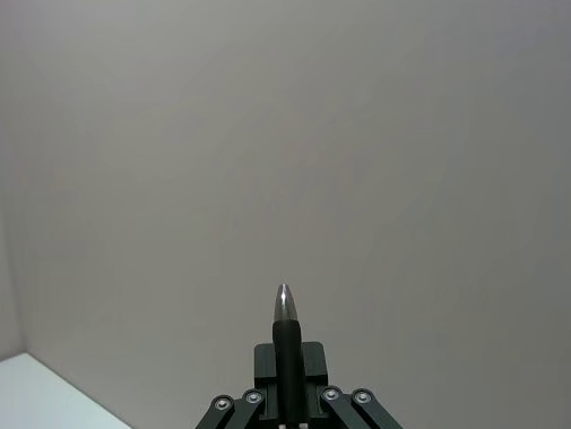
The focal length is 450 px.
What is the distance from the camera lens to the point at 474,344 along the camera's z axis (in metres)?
0.28

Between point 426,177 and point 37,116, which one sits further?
point 37,116

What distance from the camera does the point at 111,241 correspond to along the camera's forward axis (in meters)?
0.56

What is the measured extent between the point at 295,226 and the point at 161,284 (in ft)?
0.73

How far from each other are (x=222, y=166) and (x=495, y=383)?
10.59 inches

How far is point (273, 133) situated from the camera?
0.35 meters

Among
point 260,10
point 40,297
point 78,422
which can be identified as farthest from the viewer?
point 40,297

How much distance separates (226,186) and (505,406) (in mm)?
269

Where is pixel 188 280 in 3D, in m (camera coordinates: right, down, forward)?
(-0.102, 0.069, 0.464)

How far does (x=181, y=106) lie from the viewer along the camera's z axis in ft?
1.40

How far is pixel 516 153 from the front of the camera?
24.3cm

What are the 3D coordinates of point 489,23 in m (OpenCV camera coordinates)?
(0.109, -0.102, 0.240)

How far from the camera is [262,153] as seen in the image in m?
0.36

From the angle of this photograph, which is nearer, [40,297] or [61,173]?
[61,173]

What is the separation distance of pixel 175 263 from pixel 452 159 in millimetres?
313

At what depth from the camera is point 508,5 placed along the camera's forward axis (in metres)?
0.23

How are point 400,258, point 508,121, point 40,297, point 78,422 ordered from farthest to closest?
point 40,297 → point 78,422 → point 400,258 → point 508,121

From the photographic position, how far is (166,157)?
456 millimetres

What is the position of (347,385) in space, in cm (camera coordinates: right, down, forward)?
(4.8, 13.3, 34.5)

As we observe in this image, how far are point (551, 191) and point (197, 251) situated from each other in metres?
0.32

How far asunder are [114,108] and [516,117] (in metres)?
0.42

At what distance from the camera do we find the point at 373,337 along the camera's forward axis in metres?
0.32

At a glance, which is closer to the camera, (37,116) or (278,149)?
(278,149)
